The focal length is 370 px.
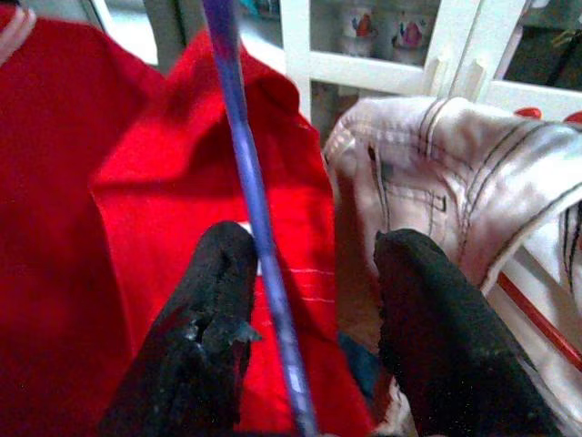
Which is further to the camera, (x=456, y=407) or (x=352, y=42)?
(x=352, y=42)

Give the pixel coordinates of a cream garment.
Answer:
(454, 199)

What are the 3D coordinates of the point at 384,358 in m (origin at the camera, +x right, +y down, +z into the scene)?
(0.024, 0.035, 0.091)

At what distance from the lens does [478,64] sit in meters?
0.608

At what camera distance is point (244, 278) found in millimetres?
82

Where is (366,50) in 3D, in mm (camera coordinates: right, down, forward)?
(166, -345, 779)

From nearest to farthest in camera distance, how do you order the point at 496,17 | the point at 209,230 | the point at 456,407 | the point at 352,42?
the point at 456,407 → the point at 209,230 → the point at 496,17 → the point at 352,42

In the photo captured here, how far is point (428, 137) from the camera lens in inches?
9.29

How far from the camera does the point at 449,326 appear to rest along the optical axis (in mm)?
65

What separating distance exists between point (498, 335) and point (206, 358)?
0.048 meters

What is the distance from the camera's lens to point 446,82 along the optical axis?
65.8cm

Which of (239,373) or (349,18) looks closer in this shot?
(239,373)

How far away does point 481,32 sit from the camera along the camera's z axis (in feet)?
1.883

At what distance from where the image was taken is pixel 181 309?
2.61 inches

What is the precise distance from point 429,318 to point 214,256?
0.148 ft

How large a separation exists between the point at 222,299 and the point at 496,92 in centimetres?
73.9

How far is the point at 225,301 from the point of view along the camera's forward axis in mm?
70
